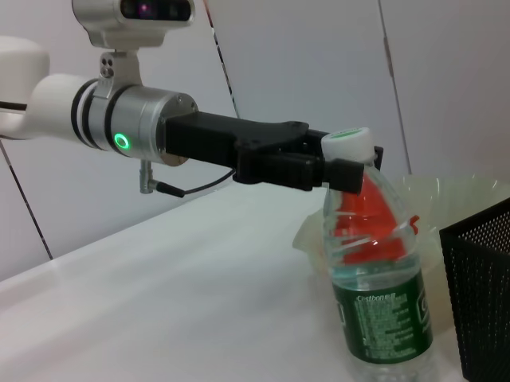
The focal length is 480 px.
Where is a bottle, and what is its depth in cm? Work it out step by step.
Pixel: (372, 256)
Edges: (328, 264), (416, 252)
Size in the image = √((416 − 328)² + (264 − 252)²) = 89 px
Actual size ≈ 5.6 cm
Distance from the camera = focal length × actual size / size in the image = 480 × 5.6 / 89 = 30.2 cm
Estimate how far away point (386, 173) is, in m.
0.660
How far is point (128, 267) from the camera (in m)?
0.689
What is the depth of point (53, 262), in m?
0.800
